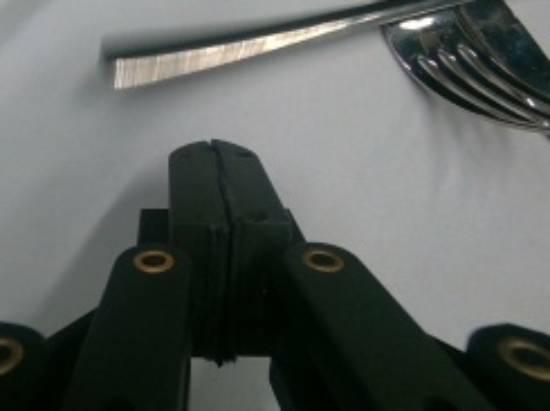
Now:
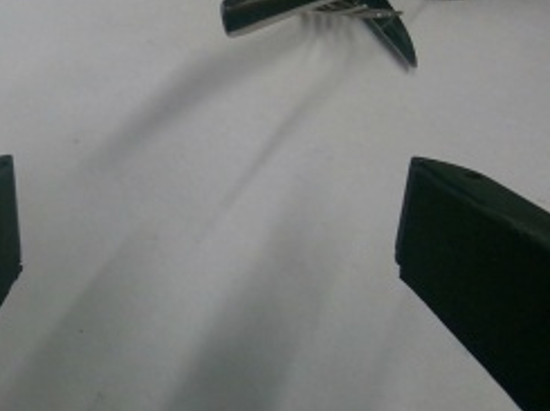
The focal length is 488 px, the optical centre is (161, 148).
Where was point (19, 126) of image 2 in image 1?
hidden
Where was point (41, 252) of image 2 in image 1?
out of view
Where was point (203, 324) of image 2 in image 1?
out of view
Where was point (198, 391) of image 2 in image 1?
out of view
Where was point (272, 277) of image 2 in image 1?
out of view
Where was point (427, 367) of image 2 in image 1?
out of view
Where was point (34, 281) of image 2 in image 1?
out of view
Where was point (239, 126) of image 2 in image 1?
hidden
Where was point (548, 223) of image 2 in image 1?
on the gripper
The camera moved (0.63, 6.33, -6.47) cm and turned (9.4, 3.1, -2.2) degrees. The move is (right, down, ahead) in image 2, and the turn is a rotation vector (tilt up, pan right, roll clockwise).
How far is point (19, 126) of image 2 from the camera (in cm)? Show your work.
In image 1: hidden, so can't triangulate
Estimated depth ~ 15.1 cm
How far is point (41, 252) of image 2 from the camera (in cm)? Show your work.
In image 1: out of view, so can't triangulate
Estimated depth ~ 13.0 cm
